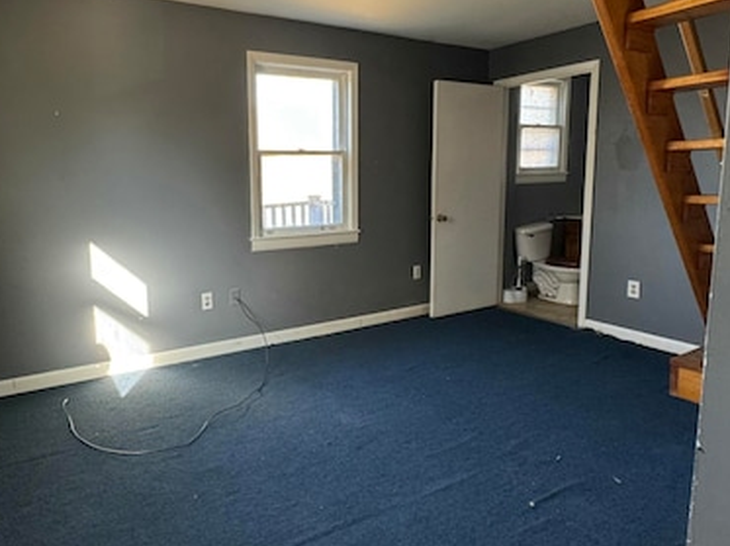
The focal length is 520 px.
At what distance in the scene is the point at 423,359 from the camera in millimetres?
3572

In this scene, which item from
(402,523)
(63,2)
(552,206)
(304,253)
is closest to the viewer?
(402,523)

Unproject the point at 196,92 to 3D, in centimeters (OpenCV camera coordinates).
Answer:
(-109, -116, 311)

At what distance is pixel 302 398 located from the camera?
289cm

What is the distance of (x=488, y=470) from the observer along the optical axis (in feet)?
7.58

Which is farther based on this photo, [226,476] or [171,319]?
[171,319]

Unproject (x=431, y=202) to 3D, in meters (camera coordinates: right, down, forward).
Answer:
(0.52, -0.61, 4.45)

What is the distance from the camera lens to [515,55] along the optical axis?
4.51 m

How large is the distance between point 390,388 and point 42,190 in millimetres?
2291

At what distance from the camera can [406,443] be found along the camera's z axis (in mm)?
2488

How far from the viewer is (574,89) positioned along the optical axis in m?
5.62

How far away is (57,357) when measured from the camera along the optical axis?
2846 millimetres

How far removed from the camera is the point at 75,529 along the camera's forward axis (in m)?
1.75

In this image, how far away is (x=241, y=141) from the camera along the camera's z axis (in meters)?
3.35

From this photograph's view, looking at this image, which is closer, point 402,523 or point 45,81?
point 402,523

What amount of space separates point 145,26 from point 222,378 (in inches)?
86.2

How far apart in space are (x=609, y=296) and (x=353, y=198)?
2.02 metres

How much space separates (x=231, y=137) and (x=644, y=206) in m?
2.89

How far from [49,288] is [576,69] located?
399 centimetres

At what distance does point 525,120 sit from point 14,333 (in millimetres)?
4917

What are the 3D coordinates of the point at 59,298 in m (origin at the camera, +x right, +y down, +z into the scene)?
(-1.80, 0.15, 2.80)

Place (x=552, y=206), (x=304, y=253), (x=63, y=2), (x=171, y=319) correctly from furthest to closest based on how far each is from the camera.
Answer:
1. (x=552, y=206)
2. (x=304, y=253)
3. (x=171, y=319)
4. (x=63, y=2)

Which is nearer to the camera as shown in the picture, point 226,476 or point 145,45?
point 226,476
